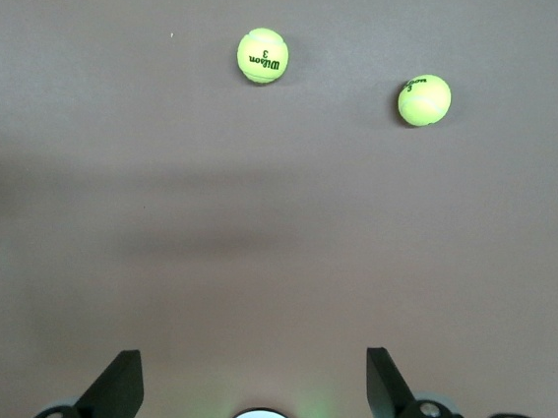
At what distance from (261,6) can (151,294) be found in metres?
0.48

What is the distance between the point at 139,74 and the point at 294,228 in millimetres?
328

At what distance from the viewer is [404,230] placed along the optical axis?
60.2 centimetres

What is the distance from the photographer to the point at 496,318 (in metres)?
0.63

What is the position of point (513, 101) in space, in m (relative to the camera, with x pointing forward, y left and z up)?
(0.548, -0.339, 0.155)

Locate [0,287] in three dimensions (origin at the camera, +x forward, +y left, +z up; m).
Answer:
(0.655, 0.485, -0.137)

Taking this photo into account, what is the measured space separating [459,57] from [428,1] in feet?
0.29

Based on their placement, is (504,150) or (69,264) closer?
(504,150)

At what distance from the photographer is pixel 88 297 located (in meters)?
0.65

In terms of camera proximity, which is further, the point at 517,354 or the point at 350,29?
the point at 517,354

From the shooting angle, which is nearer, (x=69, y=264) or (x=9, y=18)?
(x=9, y=18)

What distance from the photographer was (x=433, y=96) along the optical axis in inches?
19.62

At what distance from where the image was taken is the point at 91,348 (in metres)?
0.68

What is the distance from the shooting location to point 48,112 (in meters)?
0.58

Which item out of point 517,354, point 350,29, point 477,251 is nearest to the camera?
point 350,29

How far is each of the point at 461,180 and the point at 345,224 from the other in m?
0.19

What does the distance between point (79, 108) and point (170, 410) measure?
0.56 meters

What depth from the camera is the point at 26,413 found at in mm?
722

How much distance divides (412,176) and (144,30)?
44.8cm

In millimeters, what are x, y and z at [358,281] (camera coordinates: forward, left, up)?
(626, -132, -121)

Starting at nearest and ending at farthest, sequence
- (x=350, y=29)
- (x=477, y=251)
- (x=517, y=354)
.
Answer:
(x=350, y=29), (x=477, y=251), (x=517, y=354)

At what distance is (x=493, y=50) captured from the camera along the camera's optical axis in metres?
0.53

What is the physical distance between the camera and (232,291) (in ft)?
2.10
